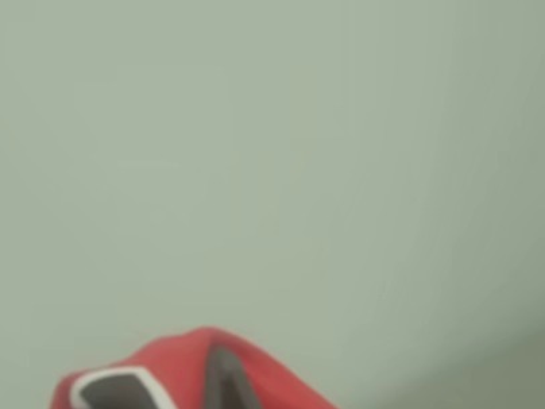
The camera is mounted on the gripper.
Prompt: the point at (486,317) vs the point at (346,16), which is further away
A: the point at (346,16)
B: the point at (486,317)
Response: B

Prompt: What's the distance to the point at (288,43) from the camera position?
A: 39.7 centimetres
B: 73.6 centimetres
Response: B

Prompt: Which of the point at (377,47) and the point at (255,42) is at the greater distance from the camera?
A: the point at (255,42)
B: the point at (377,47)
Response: B

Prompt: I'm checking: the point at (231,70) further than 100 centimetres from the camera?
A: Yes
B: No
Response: B

